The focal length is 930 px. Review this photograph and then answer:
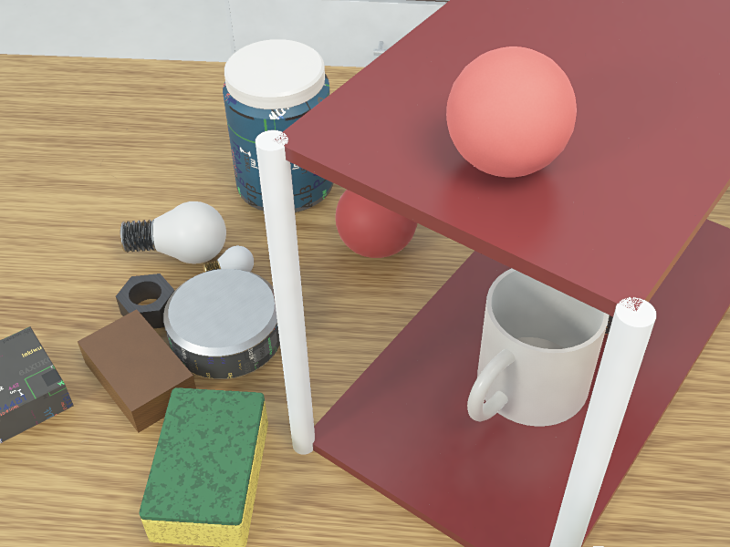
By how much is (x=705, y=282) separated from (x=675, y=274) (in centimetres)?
2.3

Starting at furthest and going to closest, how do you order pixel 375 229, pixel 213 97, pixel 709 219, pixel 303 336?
pixel 213 97 → pixel 709 219 → pixel 375 229 → pixel 303 336

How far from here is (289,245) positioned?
488mm

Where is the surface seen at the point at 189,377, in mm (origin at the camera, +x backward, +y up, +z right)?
(-644, -72, -122)

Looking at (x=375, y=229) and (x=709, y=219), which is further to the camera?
(x=709, y=219)

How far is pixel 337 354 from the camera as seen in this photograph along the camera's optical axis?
689mm

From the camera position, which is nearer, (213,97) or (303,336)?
(303,336)

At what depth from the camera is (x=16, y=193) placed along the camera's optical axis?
2.683 ft

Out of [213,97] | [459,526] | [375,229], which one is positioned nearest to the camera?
[459,526]

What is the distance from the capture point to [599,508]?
1.935ft

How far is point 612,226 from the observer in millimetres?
402

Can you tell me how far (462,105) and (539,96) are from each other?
3.3 centimetres

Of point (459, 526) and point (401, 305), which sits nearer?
point (459, 526)

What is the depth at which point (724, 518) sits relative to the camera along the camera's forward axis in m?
0.59

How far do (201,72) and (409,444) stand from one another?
492 millimetres

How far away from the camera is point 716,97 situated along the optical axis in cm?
46.5

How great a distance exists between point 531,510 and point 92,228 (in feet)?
1.42

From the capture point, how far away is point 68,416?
65.3cm

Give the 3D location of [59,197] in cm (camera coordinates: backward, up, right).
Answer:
(-81.4, 6.7, -26.7)

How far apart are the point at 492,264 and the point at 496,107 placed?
1.190 ft

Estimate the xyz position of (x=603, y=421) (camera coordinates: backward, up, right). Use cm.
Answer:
(-40.9, -6.5, 10.5)

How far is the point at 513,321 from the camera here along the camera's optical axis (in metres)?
0.67

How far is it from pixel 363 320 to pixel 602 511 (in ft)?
0.74
